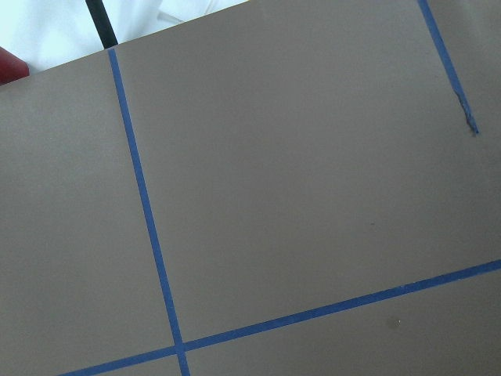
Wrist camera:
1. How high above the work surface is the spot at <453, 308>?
0.0 centimetres
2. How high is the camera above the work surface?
44.2 centimetres
